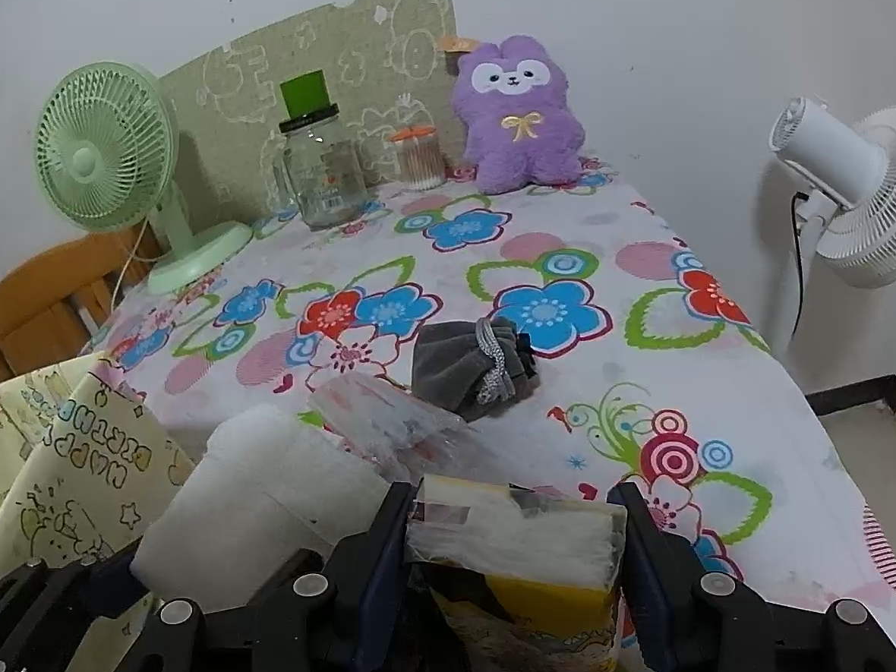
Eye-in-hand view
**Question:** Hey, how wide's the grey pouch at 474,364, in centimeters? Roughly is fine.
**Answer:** 6 cm

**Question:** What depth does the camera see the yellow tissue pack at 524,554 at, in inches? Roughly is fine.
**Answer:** 4 in

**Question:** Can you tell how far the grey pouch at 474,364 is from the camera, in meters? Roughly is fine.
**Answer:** 0.22 m

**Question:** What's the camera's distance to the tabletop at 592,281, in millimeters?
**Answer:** 322 mm

